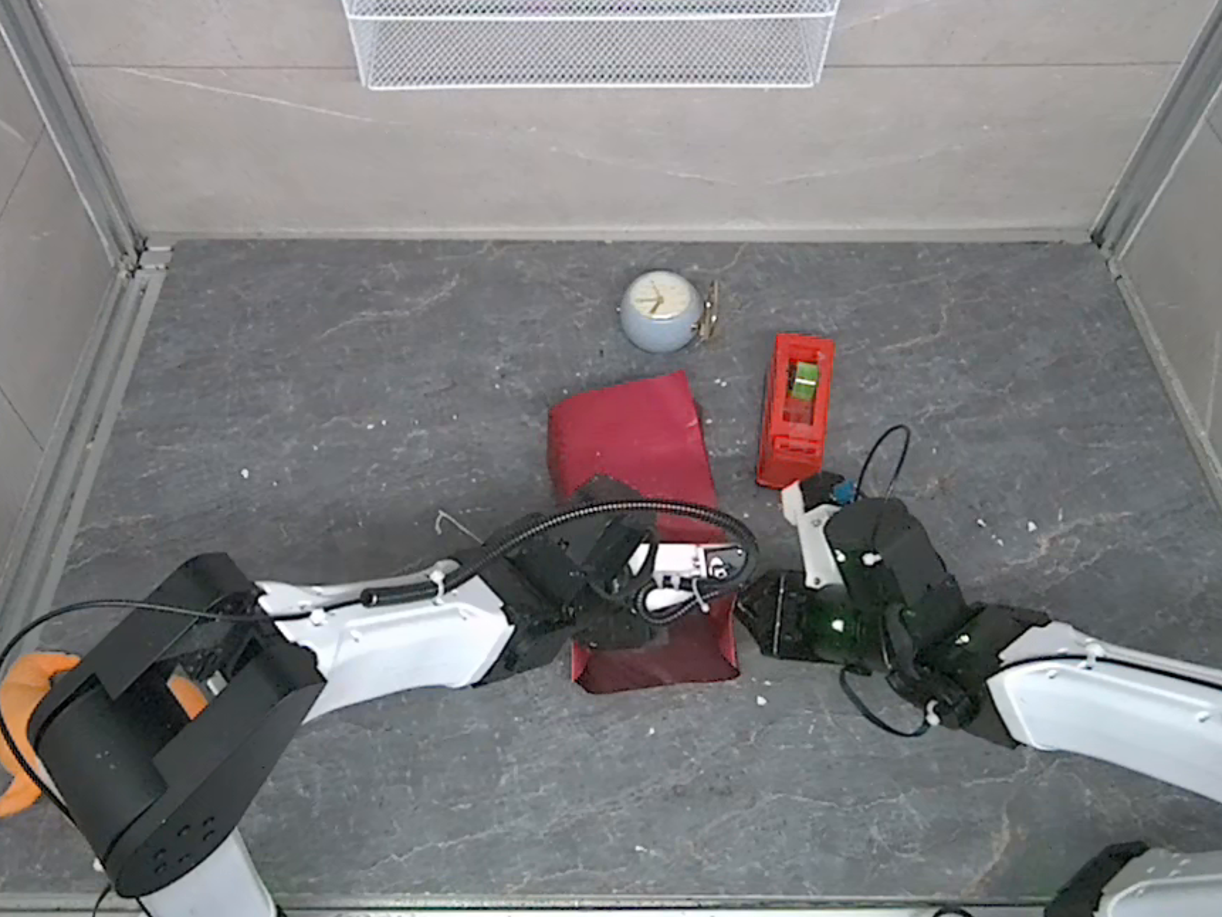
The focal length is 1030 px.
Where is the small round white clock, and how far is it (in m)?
(660, 310), 1.108 m
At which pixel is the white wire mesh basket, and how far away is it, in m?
(415, 10), 0.952 m
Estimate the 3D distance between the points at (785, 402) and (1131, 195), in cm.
52.8
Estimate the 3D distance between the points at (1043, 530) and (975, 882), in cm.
33.3
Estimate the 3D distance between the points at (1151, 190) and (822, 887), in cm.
84.8
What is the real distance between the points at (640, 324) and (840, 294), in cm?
24.4
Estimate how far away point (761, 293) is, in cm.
118.3
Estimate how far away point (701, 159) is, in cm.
118.3
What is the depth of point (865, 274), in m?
1.199
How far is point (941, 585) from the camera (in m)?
0.698
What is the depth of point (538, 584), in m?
0.693
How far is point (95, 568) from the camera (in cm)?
97.1
